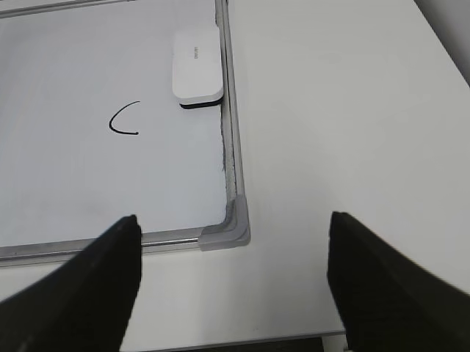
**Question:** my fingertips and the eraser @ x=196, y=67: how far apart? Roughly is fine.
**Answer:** 0.35 meters

